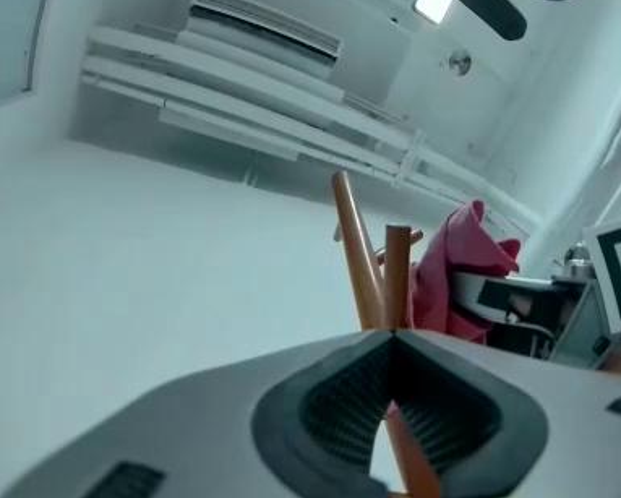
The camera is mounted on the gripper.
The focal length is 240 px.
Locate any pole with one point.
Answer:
[399, 271]
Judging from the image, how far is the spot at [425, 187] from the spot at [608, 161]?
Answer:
1.132 m.
